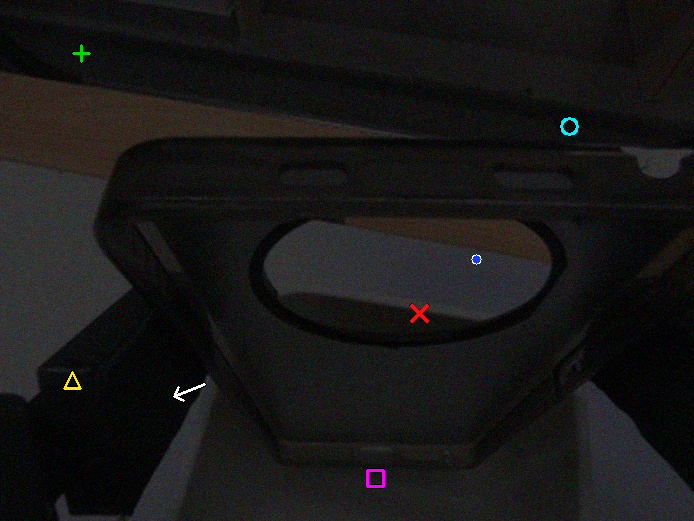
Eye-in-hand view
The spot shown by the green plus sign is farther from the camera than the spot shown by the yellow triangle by 134.5 cm.
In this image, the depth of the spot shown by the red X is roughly 13.6 cm.
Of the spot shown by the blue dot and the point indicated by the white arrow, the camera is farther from the spot shown by the blue dot.
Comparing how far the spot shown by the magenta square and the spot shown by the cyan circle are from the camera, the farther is the spot shown by the cyan circle.
